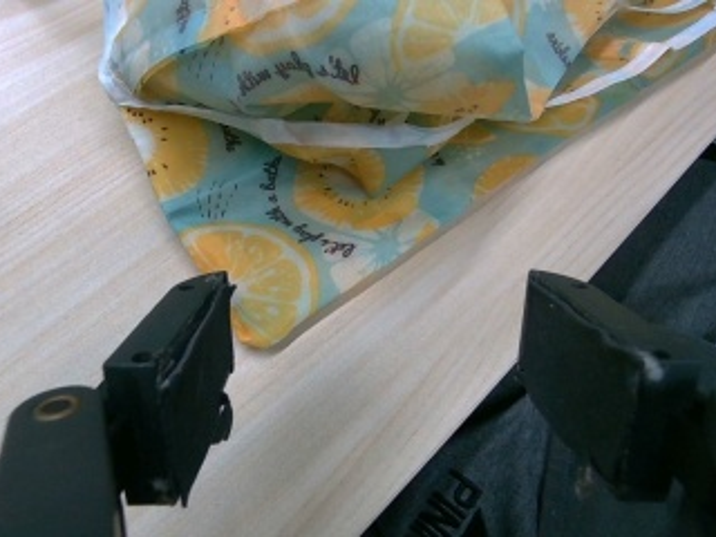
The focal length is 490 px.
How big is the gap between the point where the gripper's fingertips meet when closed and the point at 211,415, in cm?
4.5

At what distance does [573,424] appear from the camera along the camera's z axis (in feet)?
0.273

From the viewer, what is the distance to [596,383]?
0.249 feet

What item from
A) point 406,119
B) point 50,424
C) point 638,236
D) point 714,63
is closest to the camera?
point 50,424

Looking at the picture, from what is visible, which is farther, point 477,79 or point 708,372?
point 477,79

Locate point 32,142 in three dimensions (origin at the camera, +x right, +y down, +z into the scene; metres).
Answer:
(-0.121, -0.047, 0.174)

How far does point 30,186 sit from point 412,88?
138mm

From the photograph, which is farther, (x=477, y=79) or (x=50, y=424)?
(x=477, y=79)

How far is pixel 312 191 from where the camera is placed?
176mm

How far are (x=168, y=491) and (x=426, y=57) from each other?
0.106 metres

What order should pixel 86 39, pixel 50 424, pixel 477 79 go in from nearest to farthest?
pixel 50 424
pixel 477 79
pixel 86 39

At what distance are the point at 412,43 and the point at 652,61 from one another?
5.35 inches

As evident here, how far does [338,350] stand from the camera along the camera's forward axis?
0.514 feet

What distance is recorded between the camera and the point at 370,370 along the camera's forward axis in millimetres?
155

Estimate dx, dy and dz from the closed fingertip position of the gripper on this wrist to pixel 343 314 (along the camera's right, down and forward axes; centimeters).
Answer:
(-1.0, 0.8, 4.7)

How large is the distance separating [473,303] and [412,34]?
0.089 m

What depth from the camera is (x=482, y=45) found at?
11.7 cm

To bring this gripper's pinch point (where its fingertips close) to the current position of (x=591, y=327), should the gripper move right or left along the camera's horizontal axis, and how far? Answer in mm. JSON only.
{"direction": "right", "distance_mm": 31}

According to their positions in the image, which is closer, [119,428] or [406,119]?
[119,428]

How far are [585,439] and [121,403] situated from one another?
0.235ft

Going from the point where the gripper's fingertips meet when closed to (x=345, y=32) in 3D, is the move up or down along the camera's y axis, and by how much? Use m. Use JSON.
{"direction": "up", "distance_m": 0.063}

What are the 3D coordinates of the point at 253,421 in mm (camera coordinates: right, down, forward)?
(-32, 46, 146)

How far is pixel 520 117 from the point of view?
139mm

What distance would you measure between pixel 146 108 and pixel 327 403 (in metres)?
0.119

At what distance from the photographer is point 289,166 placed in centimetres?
17.4

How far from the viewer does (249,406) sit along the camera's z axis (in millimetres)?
147

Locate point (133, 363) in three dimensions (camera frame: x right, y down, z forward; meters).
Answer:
(-0.032, 0.013, 0.067)
